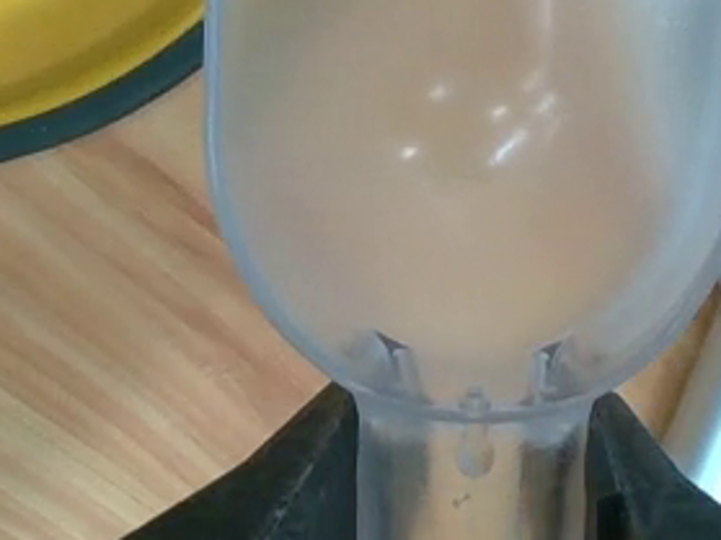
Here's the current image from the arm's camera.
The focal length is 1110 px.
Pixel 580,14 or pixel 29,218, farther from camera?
Pixel 29,218.
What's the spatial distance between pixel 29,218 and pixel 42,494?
2.6 inches.
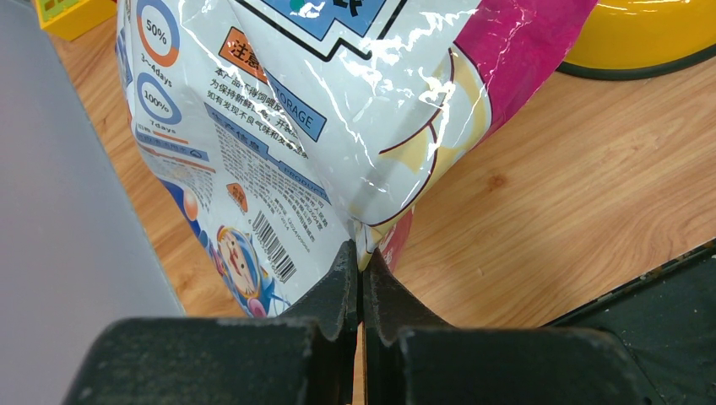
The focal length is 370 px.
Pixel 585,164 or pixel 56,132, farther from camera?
Pixel 56,132.
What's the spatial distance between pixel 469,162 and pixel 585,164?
3.4 inches.
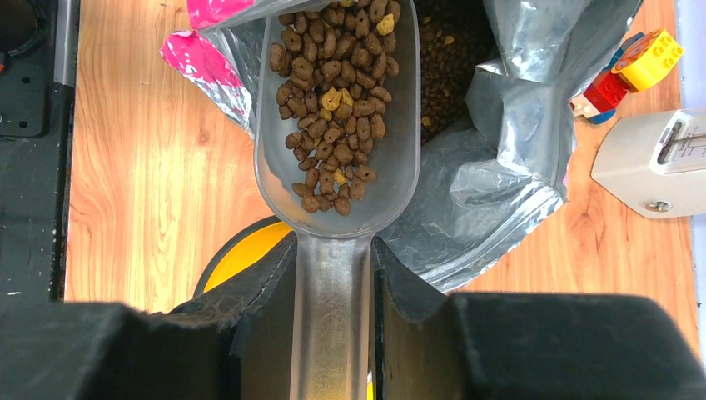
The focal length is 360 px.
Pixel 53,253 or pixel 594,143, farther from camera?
Pixel 594,143.
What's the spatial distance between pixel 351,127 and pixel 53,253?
13.1 inches.
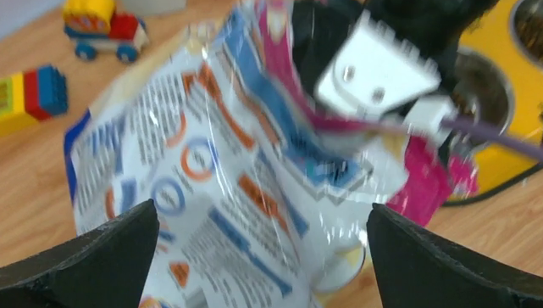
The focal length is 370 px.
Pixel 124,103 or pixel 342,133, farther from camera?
Pixel 124,103.
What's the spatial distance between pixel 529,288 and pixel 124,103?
11.7 inches.
